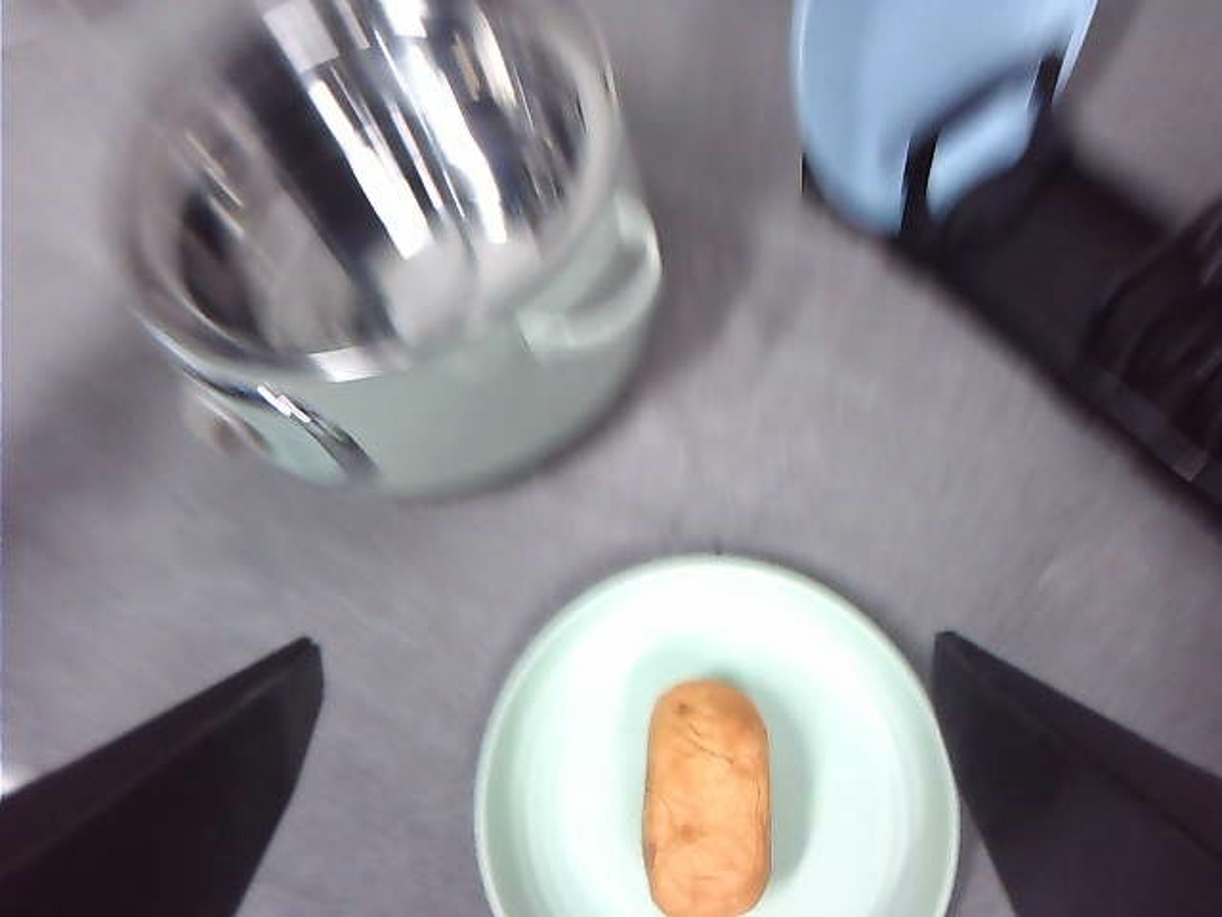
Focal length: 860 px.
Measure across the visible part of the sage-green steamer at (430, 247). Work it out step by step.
Actual size ~ 24.4 cm
Edge pixels: (121, 247), (657, 247)
Size in the image = 657 - 121 = 536 px
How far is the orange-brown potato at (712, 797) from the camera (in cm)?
33.4
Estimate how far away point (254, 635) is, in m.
0.452
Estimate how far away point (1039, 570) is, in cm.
40.9
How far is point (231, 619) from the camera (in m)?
0.458
